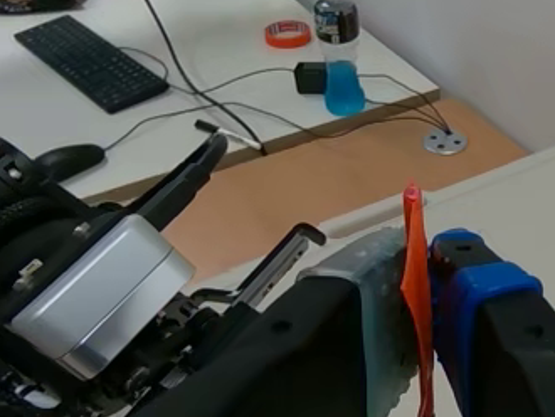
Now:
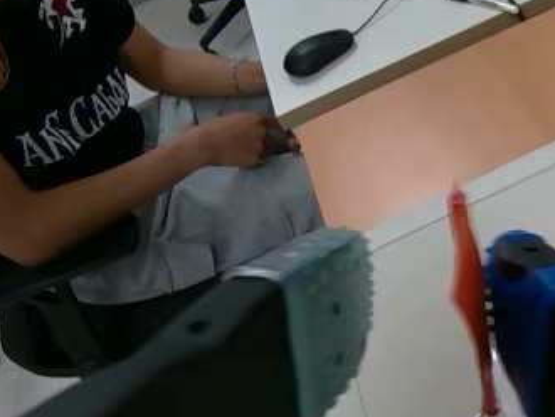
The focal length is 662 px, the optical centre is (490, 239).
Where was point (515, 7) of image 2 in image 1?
[258, 144]
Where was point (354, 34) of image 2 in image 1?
[105, 150]
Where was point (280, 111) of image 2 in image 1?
hidden
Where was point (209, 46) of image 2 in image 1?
out of view
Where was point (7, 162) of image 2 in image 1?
out of view
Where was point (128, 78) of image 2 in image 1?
out of view
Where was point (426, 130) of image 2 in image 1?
[172, 238]
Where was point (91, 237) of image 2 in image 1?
out of view
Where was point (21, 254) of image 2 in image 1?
out of view
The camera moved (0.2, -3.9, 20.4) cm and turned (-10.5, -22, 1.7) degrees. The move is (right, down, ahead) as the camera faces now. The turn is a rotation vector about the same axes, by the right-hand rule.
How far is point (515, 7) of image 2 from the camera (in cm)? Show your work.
Same point in image 1: (258, 144)
Lens distortion: small
With the camera's turn undone = (258, 144) rotated by (10.5, 22, -1.7) degrees = (513, 27)
Shift in y = 27 - 7 = 20 px
Pixels from centre = 27 - 239 = -212 px
Depth = (focal length * move down - pixels from centre * move ahead) / shift = (662 * (-3.9) - (-212) * 20.4) / 20 = (-2581.8 - (-4324.8)) / 20 = 1743 / 20 = 87.2 cm
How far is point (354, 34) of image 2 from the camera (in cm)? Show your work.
Same point in image 1: (105, 150)
Lens distortion: too large to triangulate
Depth ~ 91.8 cm
